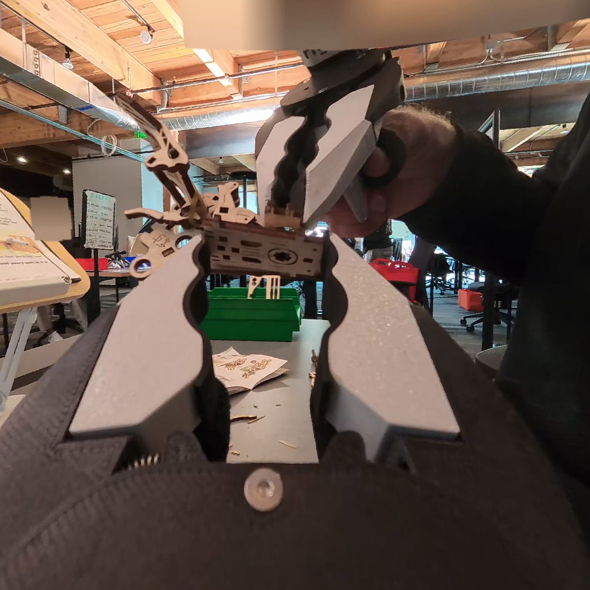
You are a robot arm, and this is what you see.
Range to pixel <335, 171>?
~14.3 centimeters

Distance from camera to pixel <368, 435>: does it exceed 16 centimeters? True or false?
False

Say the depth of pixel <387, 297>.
~9.8 centimeters

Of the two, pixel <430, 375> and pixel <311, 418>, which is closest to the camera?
Pixel <430, 375>

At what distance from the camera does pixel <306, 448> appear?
~36.2 centimeters

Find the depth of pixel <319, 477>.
~5.4 centimeters

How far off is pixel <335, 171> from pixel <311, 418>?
~32.3 centimeters

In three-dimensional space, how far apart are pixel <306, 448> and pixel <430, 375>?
~32.1 centimeters

